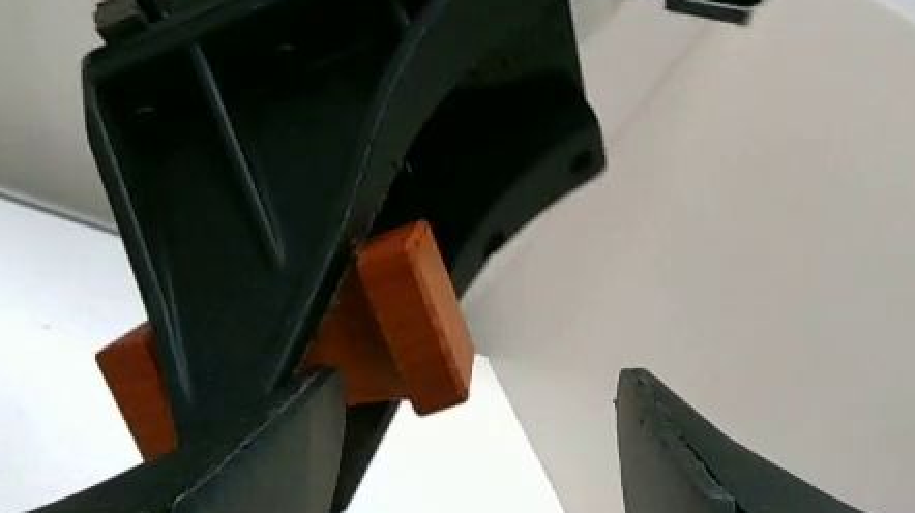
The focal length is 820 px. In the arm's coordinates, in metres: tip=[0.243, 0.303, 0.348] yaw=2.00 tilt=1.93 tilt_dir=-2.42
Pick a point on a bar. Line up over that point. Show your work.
Bar: pixel (396, 325)
Where the gripper would land: below the picture
Error right in the picture ≈ -0.020 m
Error up in the picture ≈ -0.004 m
Picture right, in the arm's axes = (cos(yaw), sin(yaw)) = (cos(2.00), sin(2.00)) = (-0.416, 0.909)
Picture up, in the arm's axes = (-sin(yaw), cos(yaw)) = (-0.909, -0.416)
Move = error right × picture right + error up × picture up = -0.020 × (-0.416, 0.909) + (-0.004) × (-0.909, -0.416) = (0.012, -0.017) m
Target = tip + move = (0.243, 0.303) + (0.012, -0.017) = (0.255, 0.286) m
Length of the move = √(0.012² + (-0.017)²) = 0.021 m
Already lined up (within 0.02 m)? 0.021 ≥ 0.02, so no
